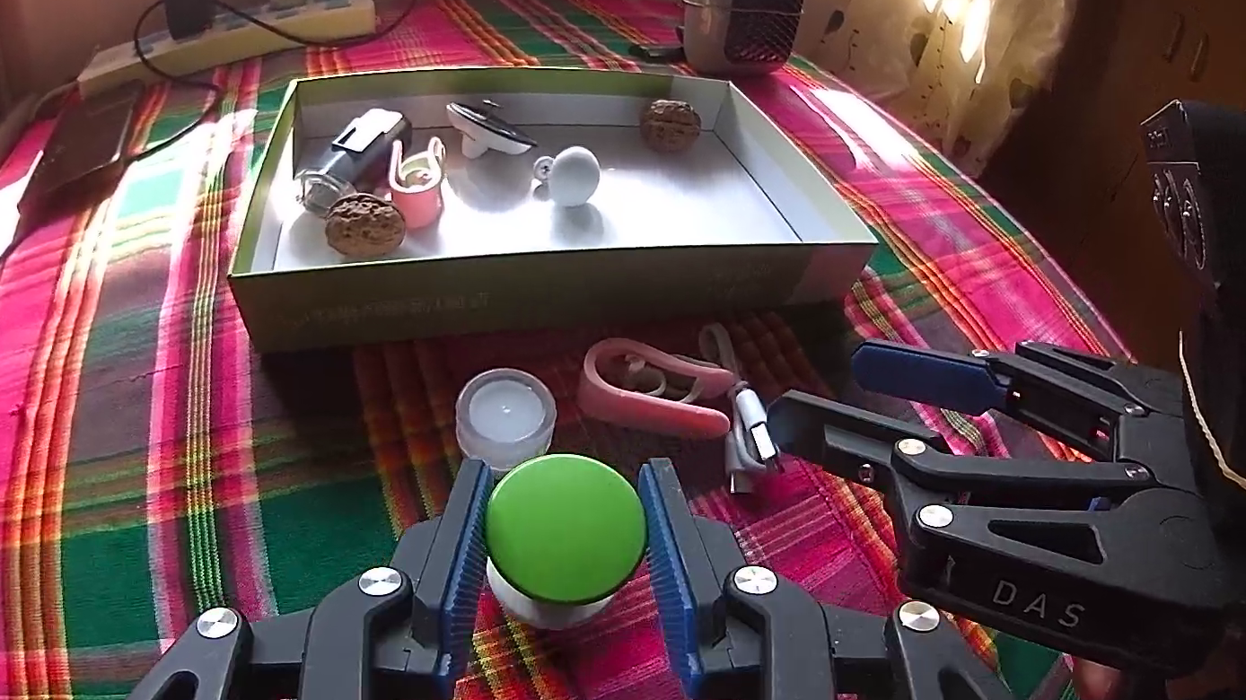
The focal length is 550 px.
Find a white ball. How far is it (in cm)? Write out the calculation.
Position in the image: (575, 176)
Endpoints: (562, 208), (585, 148)
Size in pixels = √((585 - 562)² + (208 - 148)²) = 64 px
Physical size ≈ 2.8 cm
Depth = focal length · physical size / size in pixels = 550 · 2.8 / 64 = 24.1 cm
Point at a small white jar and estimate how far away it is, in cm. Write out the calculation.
Position in the image: (506, 412)
Endpoints: (457, 439), (551, 395)
Size in pixels = √((551 - 457)² + (439 - 395)²) = 104 px
Physical size ≈ 2.9 cm
Depth = focal length · physical size / size in pixels = 550 · 2.9 / 104 = 15.3 cm
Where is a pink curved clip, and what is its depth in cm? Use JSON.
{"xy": [650, 389], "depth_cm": 17.1}
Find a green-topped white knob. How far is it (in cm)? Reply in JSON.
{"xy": [565, 529], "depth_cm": 10.1}
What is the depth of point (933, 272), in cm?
26.2
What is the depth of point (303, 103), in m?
0.24
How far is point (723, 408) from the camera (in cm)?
17.3
